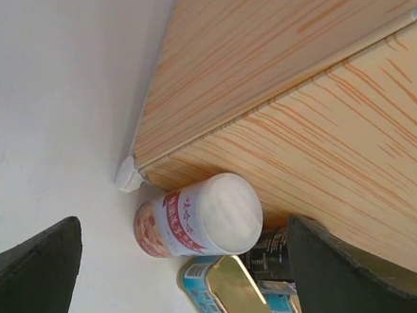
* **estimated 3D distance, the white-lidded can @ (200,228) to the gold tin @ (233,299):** 12.3 cm
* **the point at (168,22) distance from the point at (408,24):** 35.4 cm
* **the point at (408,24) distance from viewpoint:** 16.2 cm
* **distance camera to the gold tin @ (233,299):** 36.1 cm
